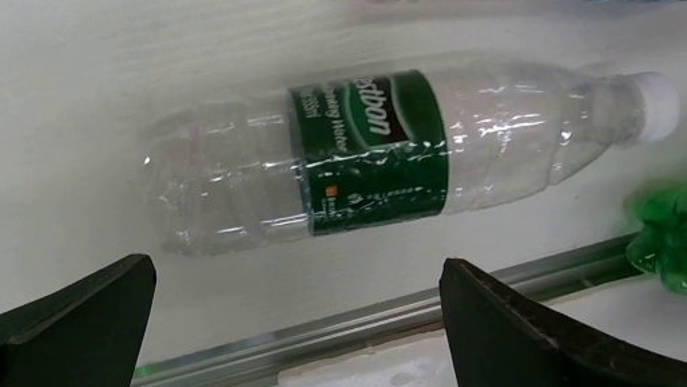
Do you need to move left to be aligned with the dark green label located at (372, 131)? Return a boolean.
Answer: False
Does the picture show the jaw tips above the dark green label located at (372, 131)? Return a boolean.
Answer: False
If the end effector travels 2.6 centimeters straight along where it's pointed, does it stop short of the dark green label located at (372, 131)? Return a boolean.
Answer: True
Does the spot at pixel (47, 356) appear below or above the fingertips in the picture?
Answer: Below
